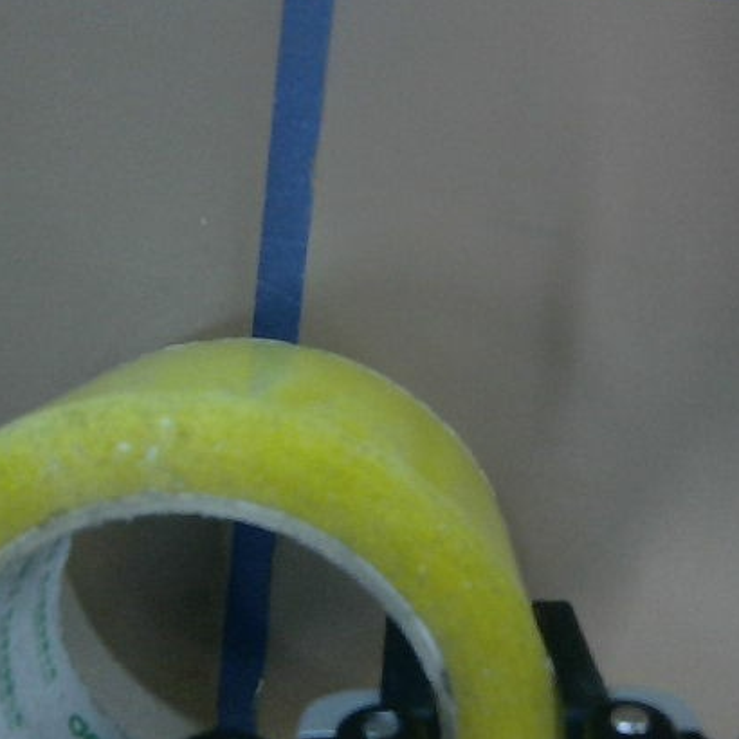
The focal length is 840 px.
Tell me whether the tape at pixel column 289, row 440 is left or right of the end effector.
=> Left, I think.
